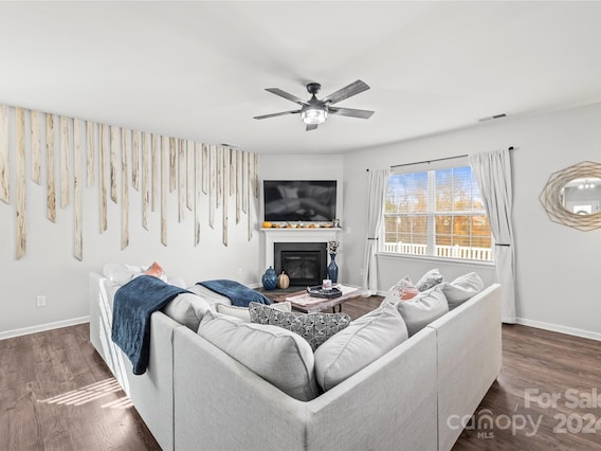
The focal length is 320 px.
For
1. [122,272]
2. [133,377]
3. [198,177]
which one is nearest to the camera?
[133,377]

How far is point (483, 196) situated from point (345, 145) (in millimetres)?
2143

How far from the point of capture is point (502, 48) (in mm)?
2316

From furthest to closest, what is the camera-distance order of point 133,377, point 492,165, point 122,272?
point 492,165, point 122,272, point 133,377

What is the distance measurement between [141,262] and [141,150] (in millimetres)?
1554

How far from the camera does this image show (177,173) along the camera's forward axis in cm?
476

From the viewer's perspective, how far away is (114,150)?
4093 millimetres

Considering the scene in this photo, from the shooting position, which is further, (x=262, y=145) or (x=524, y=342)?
(x=262, y=145)

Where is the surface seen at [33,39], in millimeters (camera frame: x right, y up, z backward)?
(-1838, 1275, -2135)

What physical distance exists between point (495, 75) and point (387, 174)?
8.31 ft

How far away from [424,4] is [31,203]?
4.24 m

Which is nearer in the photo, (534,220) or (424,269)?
(534,220)

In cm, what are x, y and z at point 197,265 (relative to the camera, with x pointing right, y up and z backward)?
(-166, -64, -504)

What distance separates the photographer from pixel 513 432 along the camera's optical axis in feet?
6.35

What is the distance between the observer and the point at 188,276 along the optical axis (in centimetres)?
494

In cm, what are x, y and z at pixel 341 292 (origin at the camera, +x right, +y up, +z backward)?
(46, -77, -363)

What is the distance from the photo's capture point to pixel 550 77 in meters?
2.80

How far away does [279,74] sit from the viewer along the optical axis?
2.66m

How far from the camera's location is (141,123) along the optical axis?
3.95 metres

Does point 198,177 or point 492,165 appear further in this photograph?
point 198,177

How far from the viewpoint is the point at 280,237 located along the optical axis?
573 cm

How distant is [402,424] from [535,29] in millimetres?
2525

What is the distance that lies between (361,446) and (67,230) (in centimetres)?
411
